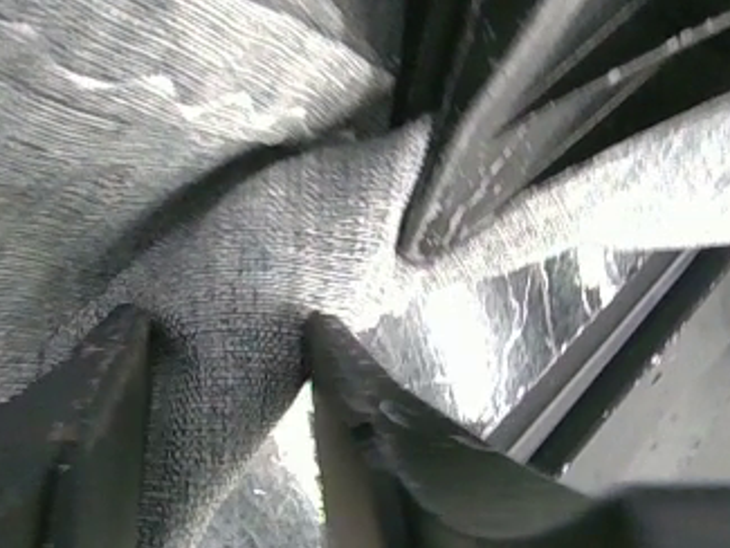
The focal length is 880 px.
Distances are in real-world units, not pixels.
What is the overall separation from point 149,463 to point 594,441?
0.22 m

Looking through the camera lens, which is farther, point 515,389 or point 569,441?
point 569,441

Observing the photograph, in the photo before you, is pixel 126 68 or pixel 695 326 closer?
pixel 126 68

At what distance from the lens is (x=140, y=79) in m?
0.15

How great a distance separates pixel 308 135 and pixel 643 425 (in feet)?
0.74

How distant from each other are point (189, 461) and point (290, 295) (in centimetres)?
3.4

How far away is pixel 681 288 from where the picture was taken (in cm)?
36.9

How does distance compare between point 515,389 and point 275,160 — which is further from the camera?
point 515,389

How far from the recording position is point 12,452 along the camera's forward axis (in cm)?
8.2

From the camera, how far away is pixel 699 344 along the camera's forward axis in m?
0.38

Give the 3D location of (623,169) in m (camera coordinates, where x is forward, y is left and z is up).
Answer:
(0.201, -0.056, 0.023)

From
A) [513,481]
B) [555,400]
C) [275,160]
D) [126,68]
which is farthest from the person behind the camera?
[555,400]

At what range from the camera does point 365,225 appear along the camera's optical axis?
16.9cm

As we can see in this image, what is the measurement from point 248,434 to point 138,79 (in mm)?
64

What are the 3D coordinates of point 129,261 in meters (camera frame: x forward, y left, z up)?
(0.163, 0.045, 0.002)

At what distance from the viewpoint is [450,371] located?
254 millimetres

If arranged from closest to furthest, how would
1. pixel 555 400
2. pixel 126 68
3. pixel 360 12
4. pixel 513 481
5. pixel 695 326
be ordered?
1. pixel 513 481
2. pixel 126 68
3. pixel 360 12
4. pixel 555 400
5. pixel 695 326

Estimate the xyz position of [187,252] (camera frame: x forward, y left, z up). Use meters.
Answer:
(0.158, 0.033, 0.004)

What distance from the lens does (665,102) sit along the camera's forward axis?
18.0 cm

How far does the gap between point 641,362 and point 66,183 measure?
25.6 cm

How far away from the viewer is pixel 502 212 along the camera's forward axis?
0.19 metres

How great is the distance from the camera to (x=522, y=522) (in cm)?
6.7

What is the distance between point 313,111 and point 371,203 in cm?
2.3
